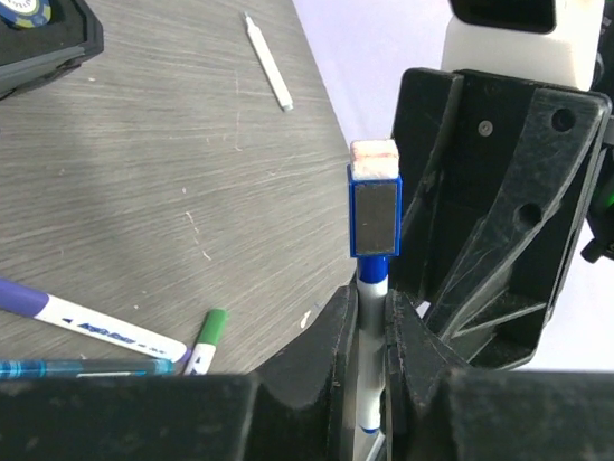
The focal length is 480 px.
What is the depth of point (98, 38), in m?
0.252
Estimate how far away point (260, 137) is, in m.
0.479
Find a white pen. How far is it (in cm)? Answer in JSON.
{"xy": [253, 30], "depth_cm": 52.1}
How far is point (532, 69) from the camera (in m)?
0.170
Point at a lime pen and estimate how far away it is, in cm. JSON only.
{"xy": [210, 335], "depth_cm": 32.2}
